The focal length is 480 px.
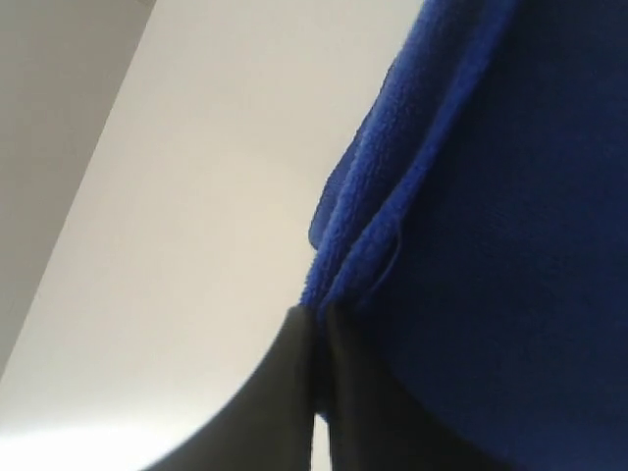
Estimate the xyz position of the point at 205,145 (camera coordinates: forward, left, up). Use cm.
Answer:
(32.0, 7.1, 4.5)

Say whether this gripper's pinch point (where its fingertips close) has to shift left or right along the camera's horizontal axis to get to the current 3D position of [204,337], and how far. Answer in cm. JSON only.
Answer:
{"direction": "left", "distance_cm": 6.5}

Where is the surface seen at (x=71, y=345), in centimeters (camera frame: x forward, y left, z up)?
(36.6, 18.1, -9.9)

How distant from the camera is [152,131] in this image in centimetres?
36.1

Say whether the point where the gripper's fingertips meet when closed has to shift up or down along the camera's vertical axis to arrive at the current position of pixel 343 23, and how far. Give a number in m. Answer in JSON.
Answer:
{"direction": "up", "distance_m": 0.137}

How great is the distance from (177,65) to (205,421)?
0.246 metres

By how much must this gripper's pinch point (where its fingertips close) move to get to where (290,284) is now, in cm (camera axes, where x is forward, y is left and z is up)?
(13.6, 1.3, -0.5)

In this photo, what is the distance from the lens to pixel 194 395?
281mm

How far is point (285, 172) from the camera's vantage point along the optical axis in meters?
0.274

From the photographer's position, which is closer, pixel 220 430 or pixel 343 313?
pixel 220 430

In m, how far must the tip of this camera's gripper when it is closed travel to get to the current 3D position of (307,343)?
0.025

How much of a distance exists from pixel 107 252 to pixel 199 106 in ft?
0.431

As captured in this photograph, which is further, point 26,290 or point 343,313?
point 26,290

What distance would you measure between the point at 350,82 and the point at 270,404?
0.209 metres

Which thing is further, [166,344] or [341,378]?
[166,344]

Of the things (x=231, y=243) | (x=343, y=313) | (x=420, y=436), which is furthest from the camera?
(x=231, y=243)

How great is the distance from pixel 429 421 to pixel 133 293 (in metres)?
0.299

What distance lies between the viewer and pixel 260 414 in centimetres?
7.3

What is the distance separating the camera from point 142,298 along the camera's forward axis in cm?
32.7

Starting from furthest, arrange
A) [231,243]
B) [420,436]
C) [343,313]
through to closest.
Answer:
[231,243], [343,313], [420,436]

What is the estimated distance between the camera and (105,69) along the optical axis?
0.400m

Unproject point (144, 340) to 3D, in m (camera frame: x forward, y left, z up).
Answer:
(0.317, 0.109, -0.082)

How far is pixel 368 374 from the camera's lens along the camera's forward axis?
0.277 feet

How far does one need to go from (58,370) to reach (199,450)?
1.196ft

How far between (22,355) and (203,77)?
0.280 m

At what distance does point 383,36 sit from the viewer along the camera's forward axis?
0.251 metres

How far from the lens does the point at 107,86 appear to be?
40.6 cm
